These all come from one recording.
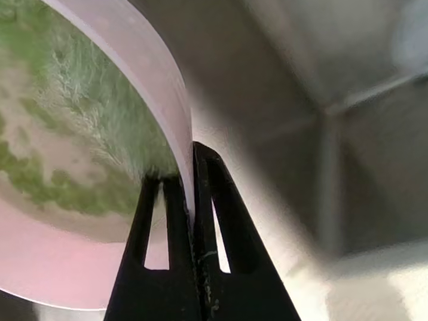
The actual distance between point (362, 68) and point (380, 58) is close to 0.02m.
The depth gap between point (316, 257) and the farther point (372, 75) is 0.10m.
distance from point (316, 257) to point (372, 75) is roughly 0.21m
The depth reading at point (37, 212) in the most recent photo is 0.18m.
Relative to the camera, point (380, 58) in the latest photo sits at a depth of 0.42m.
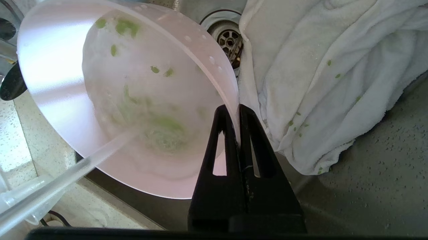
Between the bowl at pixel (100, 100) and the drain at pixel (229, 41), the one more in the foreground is the bowl.
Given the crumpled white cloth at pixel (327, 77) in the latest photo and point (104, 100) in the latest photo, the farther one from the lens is the crumpled white cloth at pixel (327, 77) in the latest photo.
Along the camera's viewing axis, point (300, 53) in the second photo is 0.32m out.
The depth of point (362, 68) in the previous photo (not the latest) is 0.43m.
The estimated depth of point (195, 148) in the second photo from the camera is 0.19m.
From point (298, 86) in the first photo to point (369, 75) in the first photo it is 0.07m.
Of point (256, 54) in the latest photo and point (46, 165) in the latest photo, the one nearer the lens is point (256, 54) in the latest photo.
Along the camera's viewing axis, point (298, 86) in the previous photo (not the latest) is 0.45m out.
